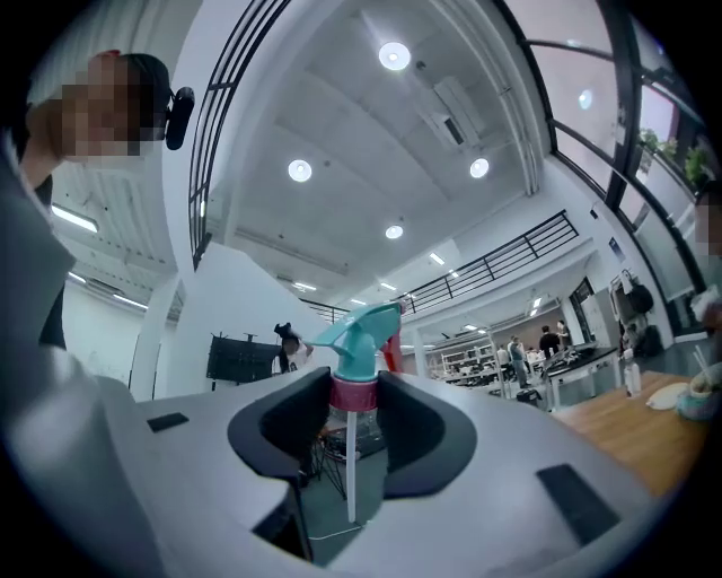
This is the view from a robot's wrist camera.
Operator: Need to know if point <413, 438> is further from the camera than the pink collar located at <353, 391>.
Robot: No
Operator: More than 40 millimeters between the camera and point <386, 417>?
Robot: Yes
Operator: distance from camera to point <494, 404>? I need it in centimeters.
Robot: 4.9 centimeters
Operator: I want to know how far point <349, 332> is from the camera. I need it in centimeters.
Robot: 9.6 centimeters
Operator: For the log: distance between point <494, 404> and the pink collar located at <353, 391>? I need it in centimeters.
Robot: 7.0 centimeters
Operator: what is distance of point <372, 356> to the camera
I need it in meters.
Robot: 0.094 meters
